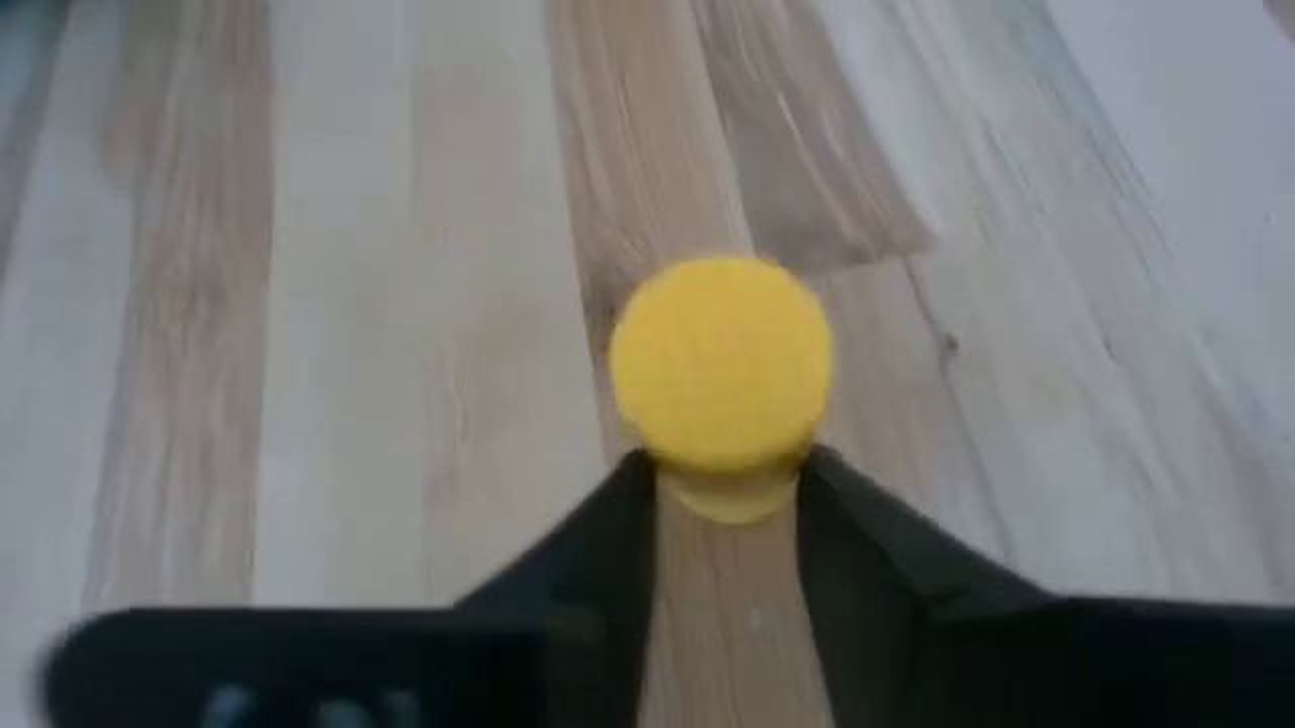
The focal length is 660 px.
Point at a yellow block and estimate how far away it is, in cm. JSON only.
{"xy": [721, 336], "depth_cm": 8.7}
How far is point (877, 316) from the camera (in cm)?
14.4
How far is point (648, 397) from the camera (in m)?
0.09
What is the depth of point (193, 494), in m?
0.16
